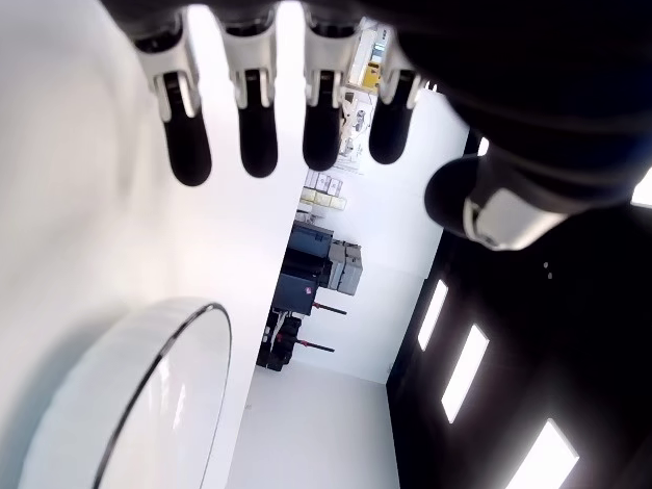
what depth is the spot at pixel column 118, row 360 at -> The camera sees the spot at pixel column 118, row 360 at a depth of 9 cm.
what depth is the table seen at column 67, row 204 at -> The camera sees the table seen at column 67, row 204 at a depth of 10 cm.
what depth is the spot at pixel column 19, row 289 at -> The camera sees the spot at pixel column 19, row 289 at a depth of 9 cm.
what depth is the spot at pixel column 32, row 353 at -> The camera sees the spot at pixel column 32, row 353 at a depth of 10 cm.
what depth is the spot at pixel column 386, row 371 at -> The camera sees the spot at pixel column 386, row 371 at a depth of 530 cm.
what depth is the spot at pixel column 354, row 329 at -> The camera sees the spot at pixel column 354, row 329 at a depth of 506 cm.
